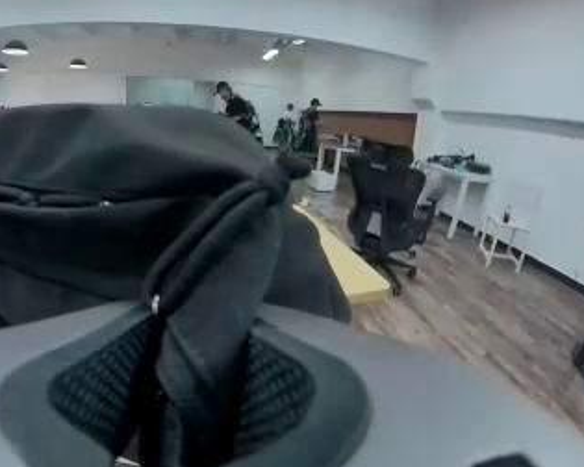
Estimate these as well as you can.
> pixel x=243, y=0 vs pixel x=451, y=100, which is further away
pixel x=451, y=100
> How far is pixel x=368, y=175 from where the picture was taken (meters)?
1.91 metres
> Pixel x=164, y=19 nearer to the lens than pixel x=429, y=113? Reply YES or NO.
YES
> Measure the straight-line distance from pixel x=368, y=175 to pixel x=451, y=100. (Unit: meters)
2.96 metres
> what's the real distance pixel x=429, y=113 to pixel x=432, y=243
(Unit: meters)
2.18 metres
